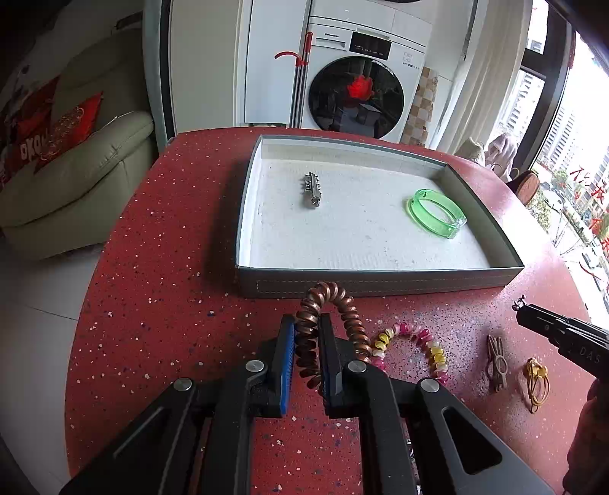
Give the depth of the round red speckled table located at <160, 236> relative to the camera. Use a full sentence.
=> The range from the camera to the round red speckled table located at <160, 236> is 19.4 cm.
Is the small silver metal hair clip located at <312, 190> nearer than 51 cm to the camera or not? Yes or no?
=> yes
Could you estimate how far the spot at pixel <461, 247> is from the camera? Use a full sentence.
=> The camera sees the spot at pixel <461, 247> at a depth of 22.8 cm.
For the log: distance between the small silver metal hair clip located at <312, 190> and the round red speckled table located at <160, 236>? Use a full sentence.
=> The distance from the small silver metal hair clip located at <312, 190> to the round red speckled table located at <160, 236> is 16.4 cm.
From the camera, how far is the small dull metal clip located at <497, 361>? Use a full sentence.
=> The camera is separated from the small dull metal clip located at <497, 361> by 14.2 cm.
